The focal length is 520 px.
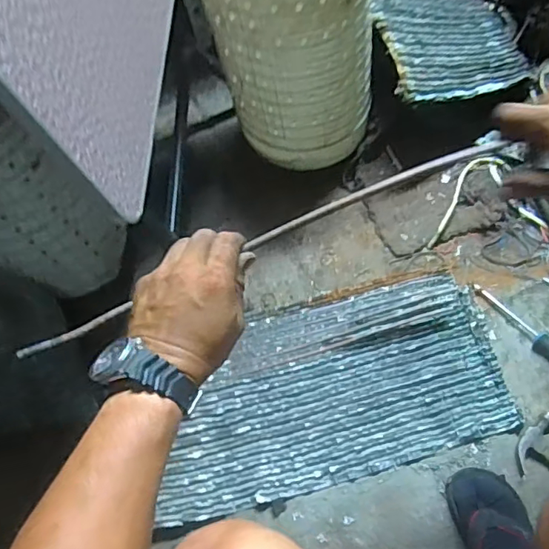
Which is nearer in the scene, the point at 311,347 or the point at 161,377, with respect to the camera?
the point at 161,377

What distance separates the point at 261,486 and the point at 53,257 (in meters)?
0.473

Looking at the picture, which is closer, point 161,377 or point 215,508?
point 161,377

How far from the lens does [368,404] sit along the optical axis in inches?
32.02

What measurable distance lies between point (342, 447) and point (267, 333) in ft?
0.787

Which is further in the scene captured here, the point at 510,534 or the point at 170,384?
the point at 510,534

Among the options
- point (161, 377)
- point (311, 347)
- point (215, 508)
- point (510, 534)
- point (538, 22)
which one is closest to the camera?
point (161, 377)

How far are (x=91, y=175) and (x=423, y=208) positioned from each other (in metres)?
0.623

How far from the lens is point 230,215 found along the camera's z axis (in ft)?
3.438

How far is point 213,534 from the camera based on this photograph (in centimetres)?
34.5

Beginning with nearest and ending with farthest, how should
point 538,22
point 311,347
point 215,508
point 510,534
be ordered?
point 510,534 → point 215,508 → point 311,347 → point 538,22

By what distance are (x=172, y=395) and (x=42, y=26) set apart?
0.334 metres

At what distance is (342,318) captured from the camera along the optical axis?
2.941ft

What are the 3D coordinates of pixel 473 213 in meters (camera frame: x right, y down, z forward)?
(0.382, -0.110, 0.970)

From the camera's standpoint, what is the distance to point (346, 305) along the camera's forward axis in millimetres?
906

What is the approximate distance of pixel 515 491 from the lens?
710 millimetres

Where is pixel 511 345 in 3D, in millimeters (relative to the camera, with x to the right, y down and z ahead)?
(411, 124, 828)

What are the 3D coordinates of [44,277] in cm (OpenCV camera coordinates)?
(-34.8, 2.2, 91.1)

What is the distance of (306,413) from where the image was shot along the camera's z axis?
2.710ft

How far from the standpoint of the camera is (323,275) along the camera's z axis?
0.960 metres

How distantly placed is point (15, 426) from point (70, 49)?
0.574 metres

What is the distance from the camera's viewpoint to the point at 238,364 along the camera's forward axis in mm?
889

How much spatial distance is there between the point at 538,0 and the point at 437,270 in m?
0.587
